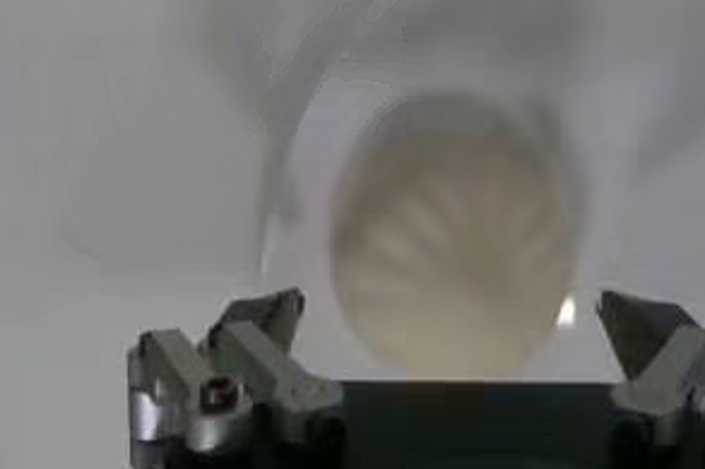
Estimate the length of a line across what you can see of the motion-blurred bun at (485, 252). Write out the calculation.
Real size ≈ 8.5 cm
Edges: (333, 252), (571, 252)
Apparent size = 571 - 333 = 238 px
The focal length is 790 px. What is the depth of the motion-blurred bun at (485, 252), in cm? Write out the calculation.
Distance from the camera = focal length * real size / apparent size = 790 * 8.5 / 238 = 28.2 cm
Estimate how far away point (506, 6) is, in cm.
27.3
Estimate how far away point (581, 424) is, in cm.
15.2
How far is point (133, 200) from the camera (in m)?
0.284
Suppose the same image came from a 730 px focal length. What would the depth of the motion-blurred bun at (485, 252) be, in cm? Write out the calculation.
Distance from the camera = focal length * real size / apparent size = 730 * 8.5 / 238 = 26.1 cm
